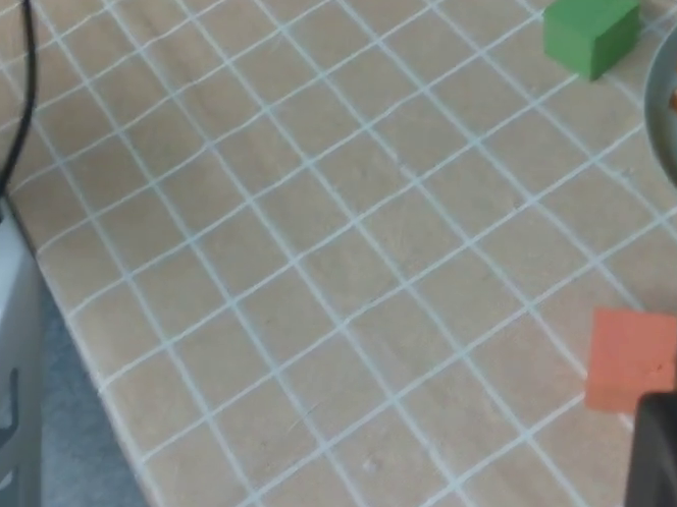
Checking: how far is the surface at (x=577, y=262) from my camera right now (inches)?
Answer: 18.0 inches
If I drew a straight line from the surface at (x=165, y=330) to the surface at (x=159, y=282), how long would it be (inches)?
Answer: 1.2 inches
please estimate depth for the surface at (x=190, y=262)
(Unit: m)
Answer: 0.506 metres
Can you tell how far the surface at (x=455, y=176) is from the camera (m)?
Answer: 0.496 metres
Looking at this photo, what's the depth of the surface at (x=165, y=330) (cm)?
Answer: 48.8 centimetres
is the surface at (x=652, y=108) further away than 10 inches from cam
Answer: yes
